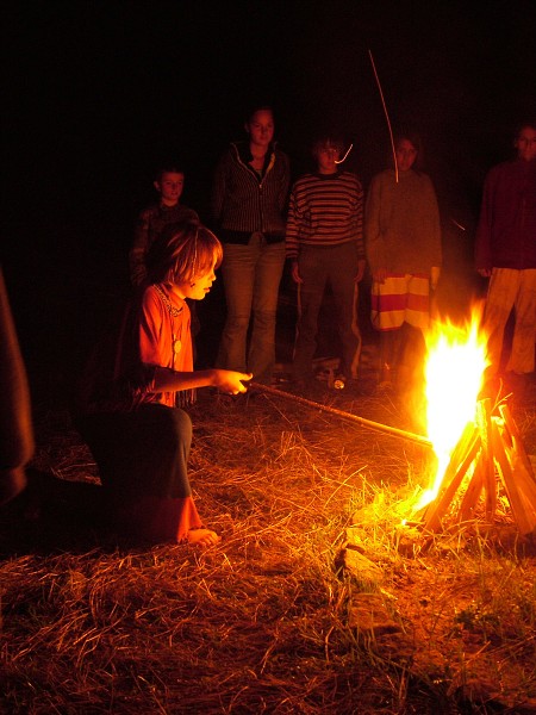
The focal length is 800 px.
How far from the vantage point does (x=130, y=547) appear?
13.3 ft

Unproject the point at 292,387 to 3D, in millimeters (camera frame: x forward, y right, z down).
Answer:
(6988, 213, 265)

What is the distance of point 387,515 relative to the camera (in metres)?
4.20

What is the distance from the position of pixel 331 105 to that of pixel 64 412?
8.38m

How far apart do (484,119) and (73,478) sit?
8.97m

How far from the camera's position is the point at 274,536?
4.19 metres

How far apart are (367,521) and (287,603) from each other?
0.82m

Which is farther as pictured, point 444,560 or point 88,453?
point 88,453

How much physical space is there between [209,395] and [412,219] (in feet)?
7.66

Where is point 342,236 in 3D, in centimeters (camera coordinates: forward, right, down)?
(685, 64, -103)

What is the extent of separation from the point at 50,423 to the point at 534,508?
11.8 ft

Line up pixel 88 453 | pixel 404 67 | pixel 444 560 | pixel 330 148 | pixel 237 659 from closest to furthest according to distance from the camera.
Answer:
pixel 237 659
pixel 444 560
pixel 88 453
pixel 330 148
pixel 404 67

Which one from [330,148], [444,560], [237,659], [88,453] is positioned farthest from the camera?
[330,148]

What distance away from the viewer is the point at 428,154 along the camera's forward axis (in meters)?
11.6

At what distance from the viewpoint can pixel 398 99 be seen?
1195cm

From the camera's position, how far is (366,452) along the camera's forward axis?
5.45 m

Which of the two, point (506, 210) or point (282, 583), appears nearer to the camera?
point (282, 583)

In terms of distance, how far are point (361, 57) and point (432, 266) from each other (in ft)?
21.9

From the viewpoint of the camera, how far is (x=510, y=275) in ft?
23.1

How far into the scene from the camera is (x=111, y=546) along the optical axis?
13.3 ft

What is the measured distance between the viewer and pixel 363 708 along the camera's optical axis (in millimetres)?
2779

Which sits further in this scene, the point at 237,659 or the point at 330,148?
the point at 330,148

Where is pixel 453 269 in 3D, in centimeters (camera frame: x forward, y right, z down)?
(1089, 252, -119)
